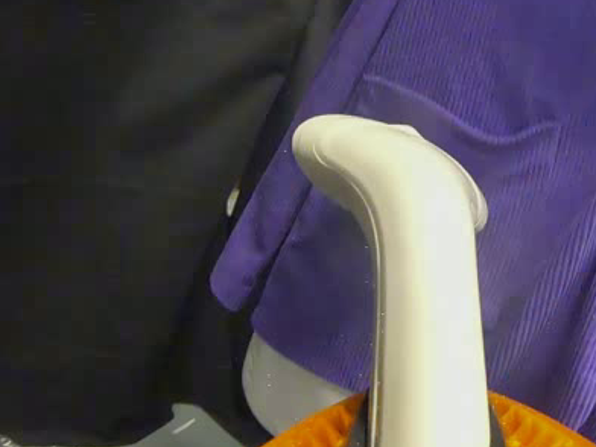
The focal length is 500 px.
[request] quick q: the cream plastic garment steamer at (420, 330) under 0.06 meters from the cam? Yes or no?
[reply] no
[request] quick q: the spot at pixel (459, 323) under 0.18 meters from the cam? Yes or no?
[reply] yes
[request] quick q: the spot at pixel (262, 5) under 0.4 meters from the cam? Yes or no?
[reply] no
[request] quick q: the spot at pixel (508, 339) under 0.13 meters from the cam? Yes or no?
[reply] no
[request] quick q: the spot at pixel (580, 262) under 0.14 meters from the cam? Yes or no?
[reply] no
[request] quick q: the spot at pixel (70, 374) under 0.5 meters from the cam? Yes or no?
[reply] no
